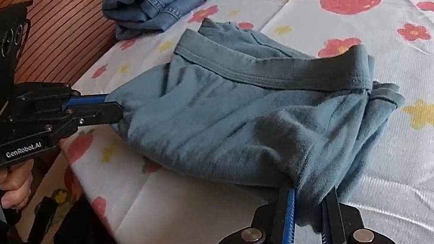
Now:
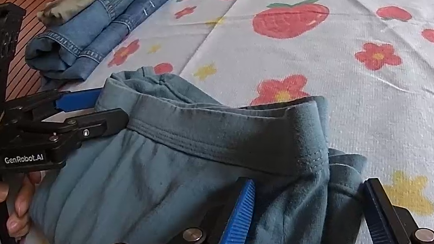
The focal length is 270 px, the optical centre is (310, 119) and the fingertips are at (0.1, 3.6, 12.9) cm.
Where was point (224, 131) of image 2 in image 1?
[293, 69]
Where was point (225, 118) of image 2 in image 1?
[294, 61]
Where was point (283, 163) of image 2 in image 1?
[337, 83]
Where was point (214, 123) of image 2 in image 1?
[285, 65]
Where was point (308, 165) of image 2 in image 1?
[356, 83]
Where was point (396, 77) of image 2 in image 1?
[425, 46]
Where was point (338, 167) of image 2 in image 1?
[380, 89]
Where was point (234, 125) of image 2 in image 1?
[301, 65]
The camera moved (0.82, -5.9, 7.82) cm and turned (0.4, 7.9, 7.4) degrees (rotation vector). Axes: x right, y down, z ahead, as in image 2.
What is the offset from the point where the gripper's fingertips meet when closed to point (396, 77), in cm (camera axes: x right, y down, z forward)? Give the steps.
Same point in image 1: (425, 46)
Lens distortion: too large to triangulate
Depth by eye ≈ 21.6 cm
Right of the camera ≈ 7.3 cm
Down from the camera ≈ -3.6 cm
From the fingertips = (right, down, depth) - fingertips = (7.3, -3.6, 21.6) - (0.1, 3.6, 12.9) = (7.2, -7.2, 8.7) cm
Would the fingertips close on that exact spot? no
